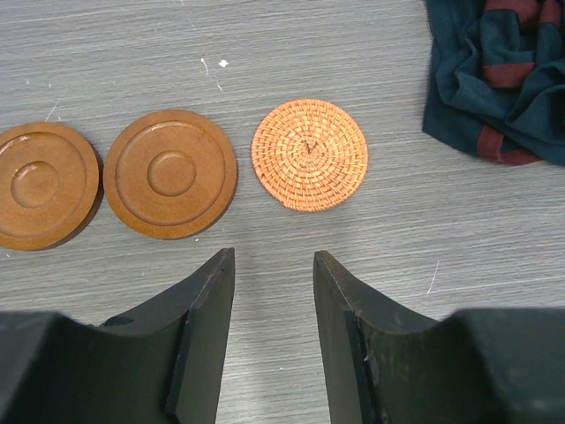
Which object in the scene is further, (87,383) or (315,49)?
(315,49)

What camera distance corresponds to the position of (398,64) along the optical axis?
31.4cm

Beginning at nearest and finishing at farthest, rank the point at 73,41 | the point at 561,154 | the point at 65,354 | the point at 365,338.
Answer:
the point at 65,354, the point at 365,338, the point at 561,154, the point at 73,41

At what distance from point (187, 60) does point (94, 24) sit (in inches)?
3.87

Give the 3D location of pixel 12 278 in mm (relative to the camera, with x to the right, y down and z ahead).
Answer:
(-212, 50, 275)

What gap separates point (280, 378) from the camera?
0.849ft

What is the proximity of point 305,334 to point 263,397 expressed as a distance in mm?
55

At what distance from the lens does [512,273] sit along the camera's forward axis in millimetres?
274

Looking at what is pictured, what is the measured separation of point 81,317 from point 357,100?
0.291 m

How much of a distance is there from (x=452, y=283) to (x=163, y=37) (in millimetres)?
332

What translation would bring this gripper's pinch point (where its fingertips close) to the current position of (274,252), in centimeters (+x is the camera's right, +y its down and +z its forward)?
(-0.1, 1.1, 12.9)

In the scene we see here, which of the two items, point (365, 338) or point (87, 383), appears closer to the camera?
point (87, 383)

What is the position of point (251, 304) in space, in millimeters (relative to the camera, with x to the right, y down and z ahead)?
(-21, 69, 270)

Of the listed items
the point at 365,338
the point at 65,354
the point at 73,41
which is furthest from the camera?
the point at 73,41

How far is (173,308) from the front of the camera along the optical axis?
0.273 ft

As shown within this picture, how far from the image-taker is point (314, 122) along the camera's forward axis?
0.972 ft

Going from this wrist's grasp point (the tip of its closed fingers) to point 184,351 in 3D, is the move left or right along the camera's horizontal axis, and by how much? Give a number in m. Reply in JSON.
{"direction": "left", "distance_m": 0.017}

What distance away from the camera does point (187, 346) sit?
72 millimetres

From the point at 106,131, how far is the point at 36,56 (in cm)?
10.4

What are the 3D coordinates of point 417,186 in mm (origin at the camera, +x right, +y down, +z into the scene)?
(117, -24, 290)

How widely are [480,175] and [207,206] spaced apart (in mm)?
230

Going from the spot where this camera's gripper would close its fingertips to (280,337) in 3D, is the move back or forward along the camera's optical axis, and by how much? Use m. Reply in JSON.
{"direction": "forward", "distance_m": 0.116}

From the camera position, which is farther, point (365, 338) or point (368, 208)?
point (368, 208)

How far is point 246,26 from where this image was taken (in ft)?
1.058

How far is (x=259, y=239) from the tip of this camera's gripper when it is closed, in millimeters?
132

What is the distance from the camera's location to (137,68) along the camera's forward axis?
31.4 centimetres

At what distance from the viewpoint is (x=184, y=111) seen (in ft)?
0.956
